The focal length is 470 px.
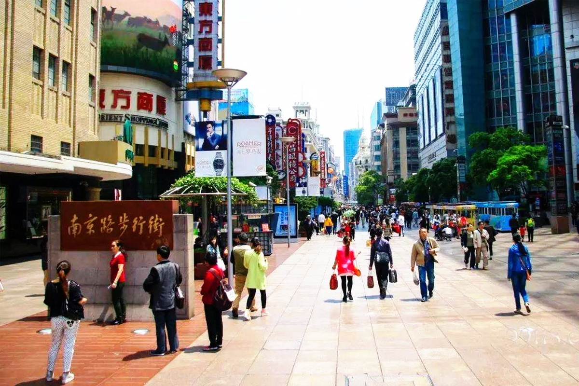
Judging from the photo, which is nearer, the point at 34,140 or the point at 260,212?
the point at 34,140

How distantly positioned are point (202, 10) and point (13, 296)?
39.6 metres

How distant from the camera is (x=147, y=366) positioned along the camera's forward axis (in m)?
6.75

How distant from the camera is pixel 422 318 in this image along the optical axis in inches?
368

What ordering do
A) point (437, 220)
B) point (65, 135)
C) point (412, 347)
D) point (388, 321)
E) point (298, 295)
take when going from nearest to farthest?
point (412, 347), point (388, 321), point (298, 295), point (65, 135), point (437, 220)

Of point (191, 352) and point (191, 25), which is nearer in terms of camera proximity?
point (191, 352)

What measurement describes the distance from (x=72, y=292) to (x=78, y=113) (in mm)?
23396

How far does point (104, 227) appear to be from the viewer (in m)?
9.83

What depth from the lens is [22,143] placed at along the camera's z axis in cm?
2222

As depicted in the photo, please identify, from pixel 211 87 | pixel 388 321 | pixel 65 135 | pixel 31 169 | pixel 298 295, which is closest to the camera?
pixel 388 321

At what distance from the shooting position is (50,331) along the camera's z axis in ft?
29.6

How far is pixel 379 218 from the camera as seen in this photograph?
45938 millimetres

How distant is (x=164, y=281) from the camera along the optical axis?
734 cm

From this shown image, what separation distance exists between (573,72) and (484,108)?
1288cm

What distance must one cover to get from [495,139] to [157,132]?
3310 cm

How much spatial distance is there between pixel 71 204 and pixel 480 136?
45058 mm

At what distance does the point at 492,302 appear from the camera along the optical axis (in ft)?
35.4

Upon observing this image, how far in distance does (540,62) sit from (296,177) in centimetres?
3930

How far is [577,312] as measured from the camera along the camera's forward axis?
9461 mm

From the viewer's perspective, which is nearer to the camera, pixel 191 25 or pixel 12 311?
pixel 12 311

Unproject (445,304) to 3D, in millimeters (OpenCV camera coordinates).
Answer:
(3519, 2518, 10672)

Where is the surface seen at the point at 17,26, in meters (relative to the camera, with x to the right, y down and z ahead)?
(-12.56, -7.69, 21.83)

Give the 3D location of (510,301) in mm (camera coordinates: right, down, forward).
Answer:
(5031, 2474, 10766)
